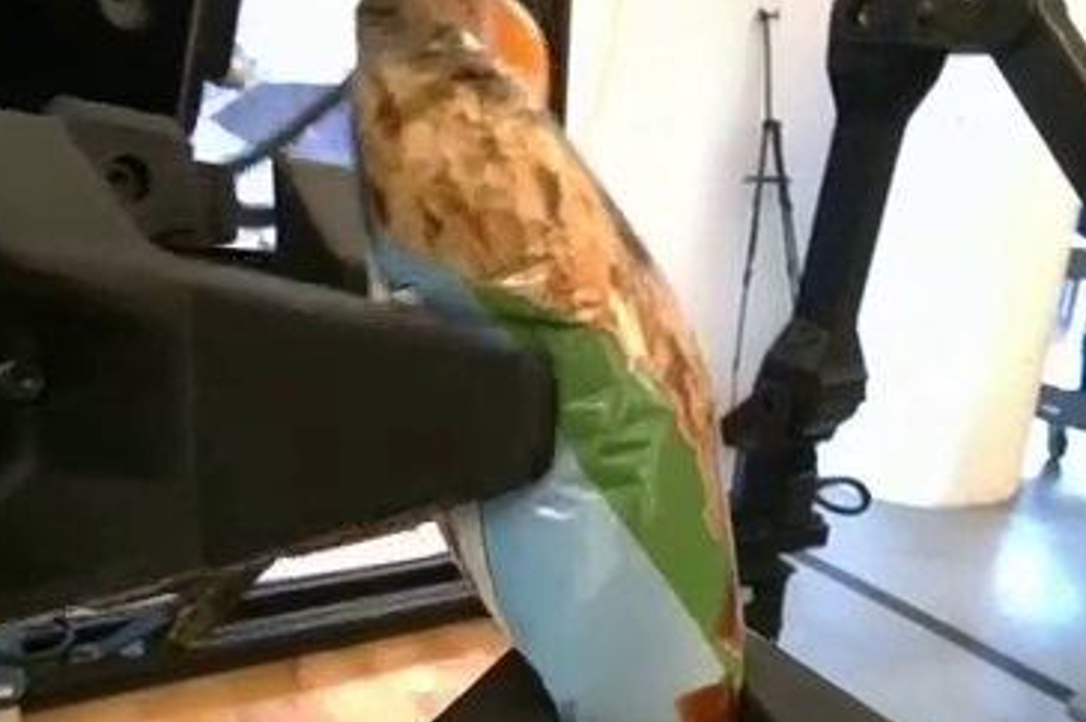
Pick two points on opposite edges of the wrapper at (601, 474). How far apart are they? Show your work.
Physical size ≈ 2.6 cm
Edges: (451, 514), (716, 445)
Size in the image = sqrt((716 - 451)^2 + (514 - 445)^2) = 274 px
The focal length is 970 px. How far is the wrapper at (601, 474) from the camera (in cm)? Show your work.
Distance from the camera = focal length * physical size / size in the image = 970 * 2.6 / 274 = 9.2 cm
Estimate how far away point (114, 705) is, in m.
0.543
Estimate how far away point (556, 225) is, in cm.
8.7
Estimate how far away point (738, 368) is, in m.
4.079
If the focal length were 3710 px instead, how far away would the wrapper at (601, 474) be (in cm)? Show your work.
Distance from the camera = focal length * physical size / size in the image = 3710 * 2.6 / 274 = 35.2 cm
